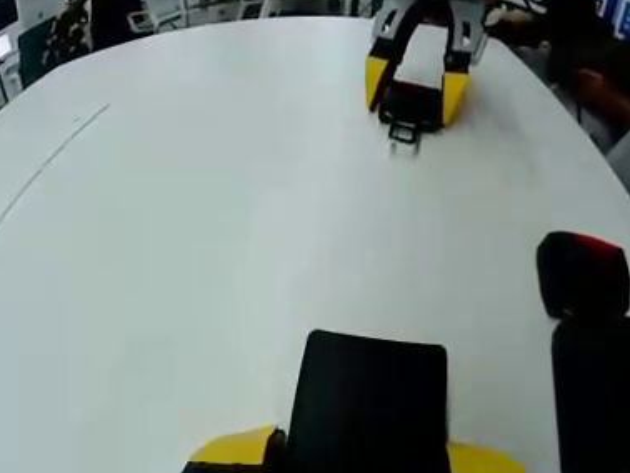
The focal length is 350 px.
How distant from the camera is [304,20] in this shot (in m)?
0.596

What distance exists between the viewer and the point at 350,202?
0.209 metres

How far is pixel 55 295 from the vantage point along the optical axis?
0.172 metres

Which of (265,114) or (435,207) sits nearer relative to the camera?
(435,207)

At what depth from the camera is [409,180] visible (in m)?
0.223

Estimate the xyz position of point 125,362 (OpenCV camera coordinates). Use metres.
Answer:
(-0.092, 0.056, 0.143)

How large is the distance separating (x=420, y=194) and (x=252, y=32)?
1.667ft

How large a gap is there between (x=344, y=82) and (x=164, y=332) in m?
0.299

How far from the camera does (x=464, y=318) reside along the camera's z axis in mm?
151

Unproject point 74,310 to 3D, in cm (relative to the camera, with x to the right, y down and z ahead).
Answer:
(-13.9, 3.7, 16.4)

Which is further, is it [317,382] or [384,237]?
[384,237]

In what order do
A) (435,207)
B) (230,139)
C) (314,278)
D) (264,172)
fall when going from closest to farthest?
1. (314,278)
2. (435,207)
3. (264,172)
4. (230,139)

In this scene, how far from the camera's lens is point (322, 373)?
10.6 centimetres

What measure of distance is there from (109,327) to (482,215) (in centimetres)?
22.2

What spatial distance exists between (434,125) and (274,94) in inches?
6.27

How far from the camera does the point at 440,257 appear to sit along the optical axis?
17.7 cm

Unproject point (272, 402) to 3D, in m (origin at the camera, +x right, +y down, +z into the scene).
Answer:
(-0.018, 0.066, 0.129)

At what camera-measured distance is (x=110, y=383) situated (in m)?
0.135

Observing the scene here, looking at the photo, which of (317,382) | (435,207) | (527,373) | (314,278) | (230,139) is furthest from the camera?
(230,139)

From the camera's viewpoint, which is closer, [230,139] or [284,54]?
[230,139]

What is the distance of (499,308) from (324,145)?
0.167 meters

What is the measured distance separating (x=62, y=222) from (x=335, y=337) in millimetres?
230

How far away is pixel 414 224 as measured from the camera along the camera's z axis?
0.641 ft
